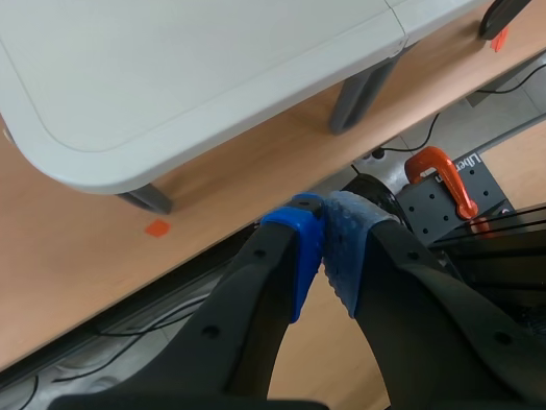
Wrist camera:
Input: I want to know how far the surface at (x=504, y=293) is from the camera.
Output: 35.1 cm
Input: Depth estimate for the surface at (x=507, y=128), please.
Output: 135.9 cm
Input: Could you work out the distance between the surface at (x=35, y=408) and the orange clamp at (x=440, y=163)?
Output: 125.9 cm
